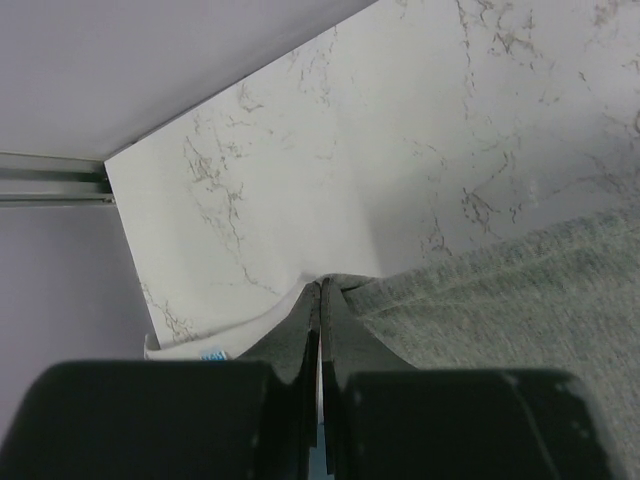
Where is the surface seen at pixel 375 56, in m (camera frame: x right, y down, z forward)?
(0.026, -0.098, 0.205)

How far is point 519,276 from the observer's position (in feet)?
0.572

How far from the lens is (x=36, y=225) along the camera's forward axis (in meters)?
0.293

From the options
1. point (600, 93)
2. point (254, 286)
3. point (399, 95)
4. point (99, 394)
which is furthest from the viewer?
point (254, 286)

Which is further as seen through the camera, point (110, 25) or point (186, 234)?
point (186, 234)

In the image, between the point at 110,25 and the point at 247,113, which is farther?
the point at 247,113

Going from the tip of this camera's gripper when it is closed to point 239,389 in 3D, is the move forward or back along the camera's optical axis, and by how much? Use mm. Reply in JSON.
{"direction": "back", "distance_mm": 117}

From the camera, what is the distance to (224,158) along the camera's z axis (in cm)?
25.1

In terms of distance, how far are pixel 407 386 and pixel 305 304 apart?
8.5cm

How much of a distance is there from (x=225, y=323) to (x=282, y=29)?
0.608 ft

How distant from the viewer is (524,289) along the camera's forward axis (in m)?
0.173

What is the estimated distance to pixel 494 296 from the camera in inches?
6.86

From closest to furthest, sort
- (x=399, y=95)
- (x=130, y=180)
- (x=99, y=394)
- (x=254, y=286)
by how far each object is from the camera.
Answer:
1. (x=99, y=394)
2. (x=399, y=95)
3. (x=254, y=286)
4. (x=130, y=180)

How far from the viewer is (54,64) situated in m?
0.187

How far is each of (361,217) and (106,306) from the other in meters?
0.239

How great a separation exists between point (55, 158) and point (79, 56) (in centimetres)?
13.7

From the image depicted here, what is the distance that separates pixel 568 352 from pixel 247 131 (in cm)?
20.7

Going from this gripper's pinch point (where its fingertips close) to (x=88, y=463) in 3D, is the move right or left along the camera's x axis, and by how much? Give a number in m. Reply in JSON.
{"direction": "left", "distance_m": 0.017}

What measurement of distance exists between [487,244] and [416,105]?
3.11 inches

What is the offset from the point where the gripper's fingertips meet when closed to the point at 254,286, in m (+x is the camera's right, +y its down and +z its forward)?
(-0.044, 0.010, 0.104)

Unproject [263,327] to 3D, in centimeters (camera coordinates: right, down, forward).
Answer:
(-4.0, 5.5, 25.0)

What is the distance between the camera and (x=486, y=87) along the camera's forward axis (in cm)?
18.6

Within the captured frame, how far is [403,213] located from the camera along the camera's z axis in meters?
0.209

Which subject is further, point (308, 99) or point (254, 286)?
point (254, 286)

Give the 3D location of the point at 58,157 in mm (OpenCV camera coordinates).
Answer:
(-201, -63, 291)

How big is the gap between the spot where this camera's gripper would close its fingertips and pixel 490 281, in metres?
0.079

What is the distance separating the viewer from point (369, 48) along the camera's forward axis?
8.11 inches
